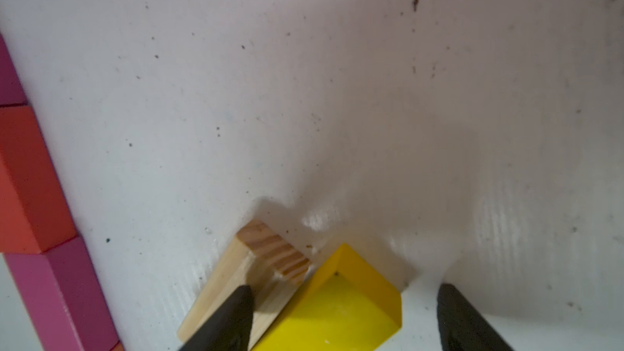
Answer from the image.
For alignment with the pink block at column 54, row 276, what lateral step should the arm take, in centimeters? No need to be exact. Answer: About 13 centimeters to the left, I think.
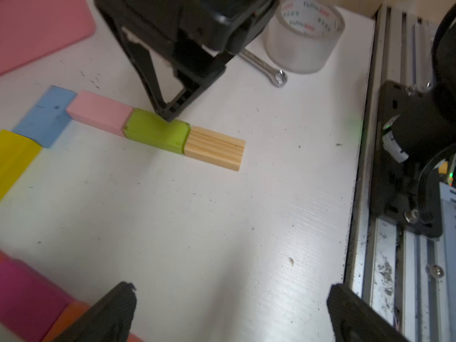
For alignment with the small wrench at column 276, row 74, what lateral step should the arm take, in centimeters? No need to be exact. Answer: About 6 centimeters to the right, I think.
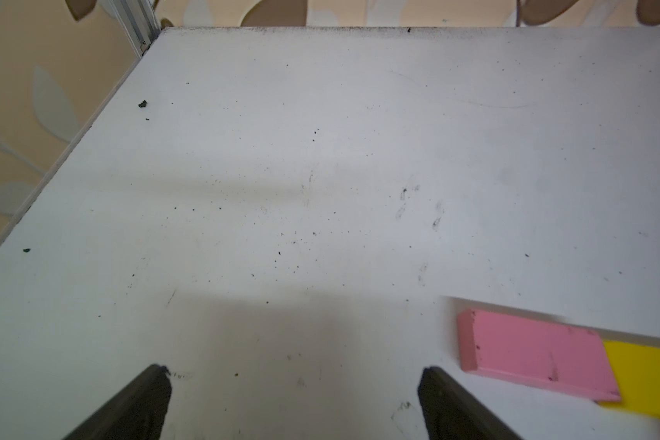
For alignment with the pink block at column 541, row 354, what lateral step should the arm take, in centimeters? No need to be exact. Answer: About 12 centimeters to the right, I think.
